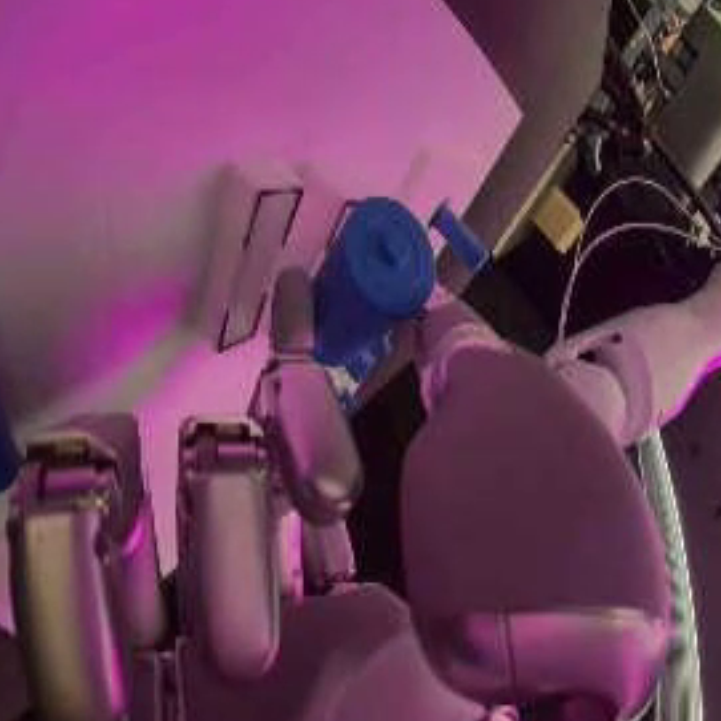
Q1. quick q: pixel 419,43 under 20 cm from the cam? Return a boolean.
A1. True

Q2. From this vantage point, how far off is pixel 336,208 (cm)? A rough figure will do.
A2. 13 cm

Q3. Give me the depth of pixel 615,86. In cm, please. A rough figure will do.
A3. 52 cm

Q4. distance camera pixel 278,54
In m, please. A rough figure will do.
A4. 0.08 m

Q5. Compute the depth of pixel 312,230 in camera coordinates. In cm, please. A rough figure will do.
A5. 12 cm

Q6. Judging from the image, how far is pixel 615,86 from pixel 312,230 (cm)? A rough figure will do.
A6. 76 cm

